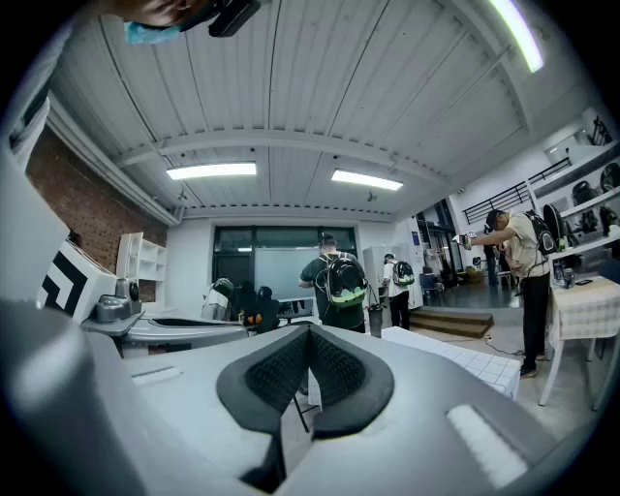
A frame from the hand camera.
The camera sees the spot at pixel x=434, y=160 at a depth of 1.78 metres.
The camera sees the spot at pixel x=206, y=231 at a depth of 2.80 metres.
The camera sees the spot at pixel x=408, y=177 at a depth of 2.23 metres.
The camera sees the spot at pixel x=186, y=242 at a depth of 2.63 metres.
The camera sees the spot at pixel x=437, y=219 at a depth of 4.46 metres.
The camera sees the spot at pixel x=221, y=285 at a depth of 2.38 metres.
